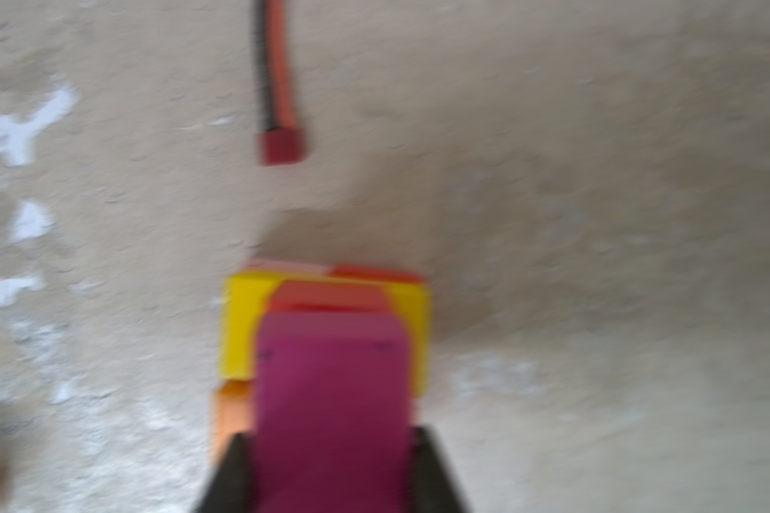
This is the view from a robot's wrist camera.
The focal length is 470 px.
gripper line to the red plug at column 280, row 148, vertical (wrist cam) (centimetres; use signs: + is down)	-2.8
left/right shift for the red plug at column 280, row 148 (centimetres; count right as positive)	-1.1
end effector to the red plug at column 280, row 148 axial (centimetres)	8.7
